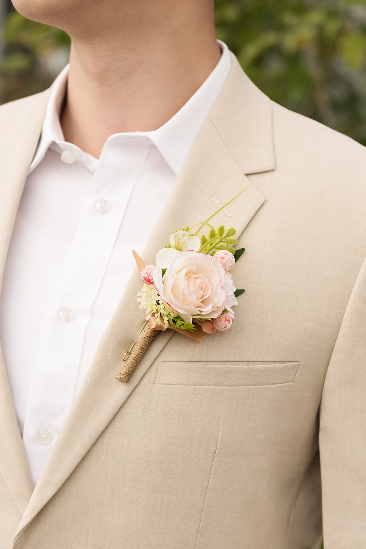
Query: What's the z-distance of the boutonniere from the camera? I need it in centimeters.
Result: Approx. 54.2 centimeters
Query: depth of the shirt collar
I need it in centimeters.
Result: Approx. 61.9 centimeters
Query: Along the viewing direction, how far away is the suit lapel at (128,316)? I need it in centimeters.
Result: Approx. 57.1 centimeters
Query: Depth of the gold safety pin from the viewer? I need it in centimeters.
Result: Approx. 57.2 centimeters
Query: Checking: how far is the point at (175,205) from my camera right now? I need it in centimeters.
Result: Approx. 58.6 centimeters
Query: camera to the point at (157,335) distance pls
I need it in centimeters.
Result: Approx. 57.2 centimeters
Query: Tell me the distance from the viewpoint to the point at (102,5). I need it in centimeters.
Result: Approx. 58.6 centimeters
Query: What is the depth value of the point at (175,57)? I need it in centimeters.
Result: Approx. 63.2 centimeters
